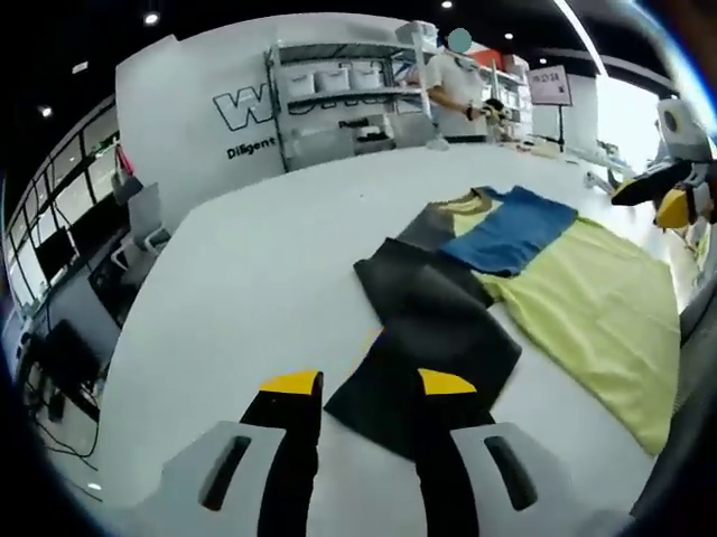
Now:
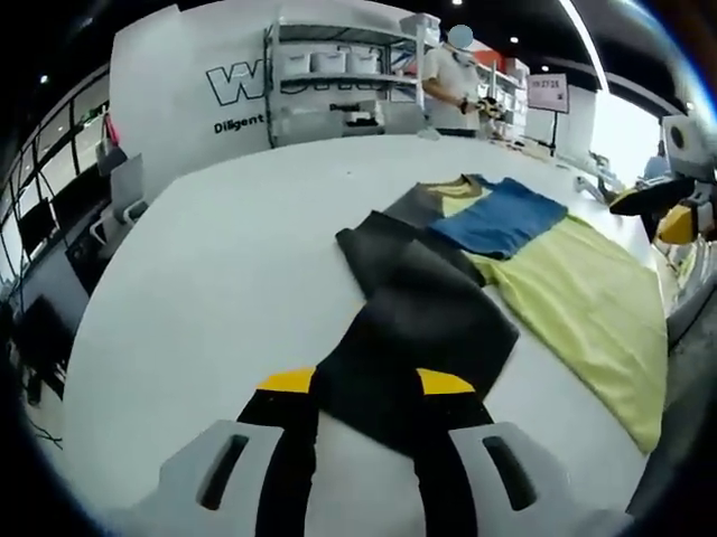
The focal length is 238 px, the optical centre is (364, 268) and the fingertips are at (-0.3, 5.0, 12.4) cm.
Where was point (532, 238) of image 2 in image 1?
[541, 250]
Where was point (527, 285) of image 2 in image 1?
[533, 300]
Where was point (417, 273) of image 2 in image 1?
[428, 297]
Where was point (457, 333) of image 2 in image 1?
[466, 355]
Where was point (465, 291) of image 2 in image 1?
[472, 312]
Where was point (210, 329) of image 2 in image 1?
[238, 359]
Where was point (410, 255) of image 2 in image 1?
[422, 281]
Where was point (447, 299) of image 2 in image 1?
[455, 320]
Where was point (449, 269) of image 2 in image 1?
[458, 292]
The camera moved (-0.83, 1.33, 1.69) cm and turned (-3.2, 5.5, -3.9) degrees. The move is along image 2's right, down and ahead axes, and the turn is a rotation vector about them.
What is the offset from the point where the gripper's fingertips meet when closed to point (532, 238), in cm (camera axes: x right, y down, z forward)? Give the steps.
Same point in image 1: (541, 250)
Lens distortion: too large to triangulate
Estimated depth ≈ 23.7 cm
Right of the camera ≈ 20.7 cm
Down from the camera ≈ -3.6 cm
Offset = (right, down, depth) - fingertips = (20.7, -3.6, 23.7) - (-0.3, 5.0, 12.4) = (21.0, -8.6, 11.3) cm
Between the fingers? no
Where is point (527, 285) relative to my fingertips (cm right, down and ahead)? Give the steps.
Same point in image 1: (533, 300)
Lens distortion: too large to triangulate
Estimated depth ≈ 17.0 cm
Right of the camera ≈ 14.0 cm
Down from the camera ≈ 1.5 cm
Offset = (right, down, depth) - fingertips = (14.0, 1.5, 17.0) - (-0.3, 5.0, 12.4) = (14.3, -3.5, 4.6) cm
Between the fingers? no
